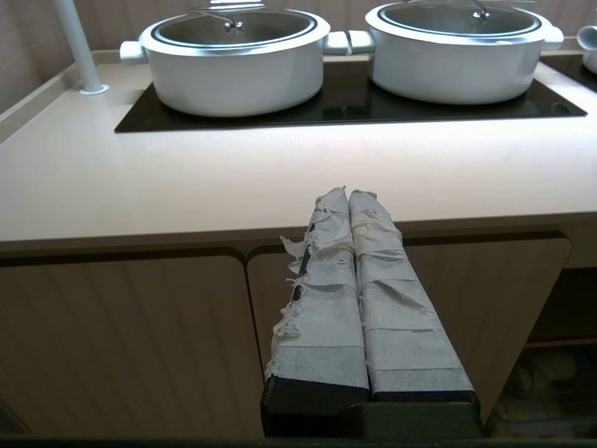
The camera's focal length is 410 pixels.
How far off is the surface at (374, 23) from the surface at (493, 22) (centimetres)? 28.9
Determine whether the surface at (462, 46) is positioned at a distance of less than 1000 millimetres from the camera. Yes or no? yes
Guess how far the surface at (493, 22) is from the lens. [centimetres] 85.8
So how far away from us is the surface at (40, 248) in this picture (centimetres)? 47.8
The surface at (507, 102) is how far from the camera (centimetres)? 75.5
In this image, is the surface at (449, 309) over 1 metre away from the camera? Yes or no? no
